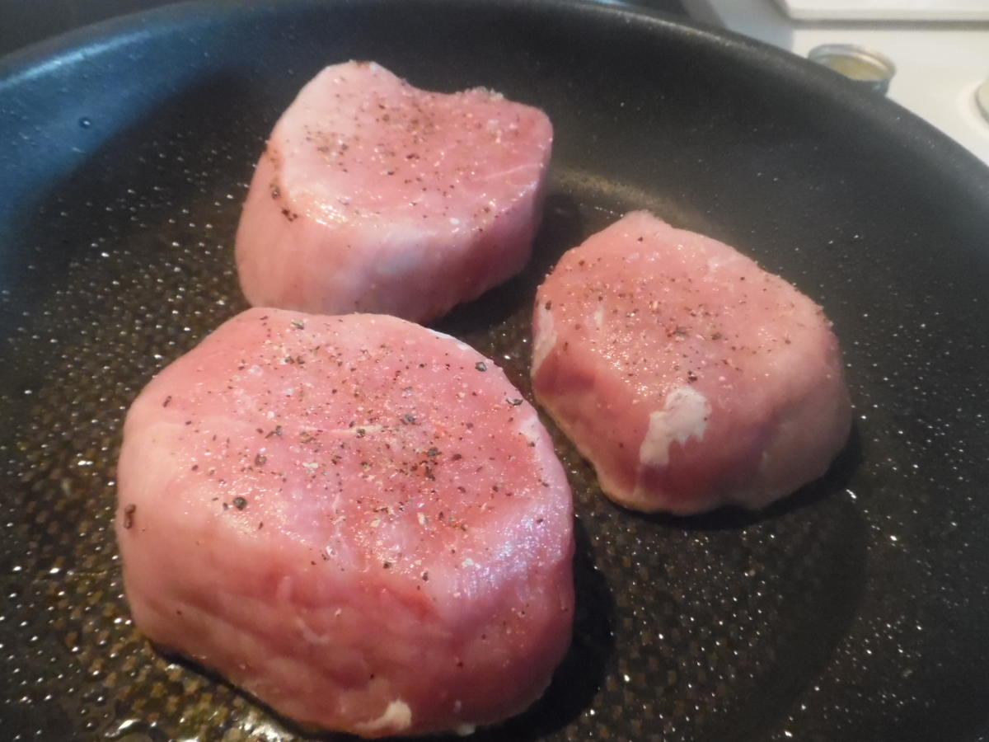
In the real world, how wide is the seasoned meat located at <391, 196>?
[A] 1.8 inches
[B] 5.6 inches
[C] 3.1 inches
[D] 1.0 inches
=> C
How far back from the lens is the seasoned meat located at <391, 196>?
[A] 21.2 inches
[B] 5.8 inches
[C] 11.1 inches
[D] 3.0 inches
=> C
